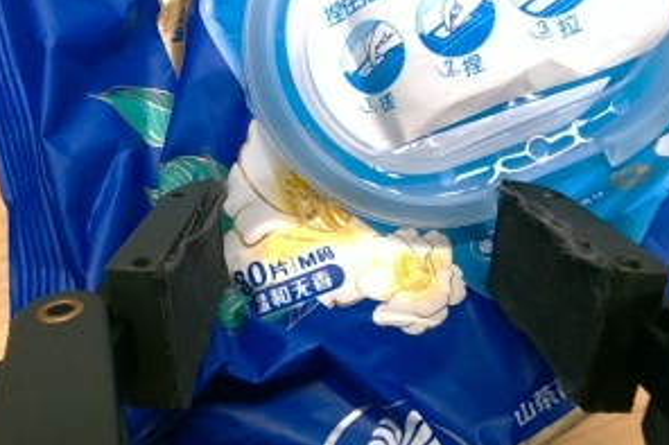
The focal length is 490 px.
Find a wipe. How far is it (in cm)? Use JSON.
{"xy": [437, 35], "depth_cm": 9.7}
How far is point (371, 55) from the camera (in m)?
0.100
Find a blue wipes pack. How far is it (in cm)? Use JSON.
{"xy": [360, 75], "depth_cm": 10.0}
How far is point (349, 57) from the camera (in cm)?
10.0
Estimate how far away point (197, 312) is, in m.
0.073
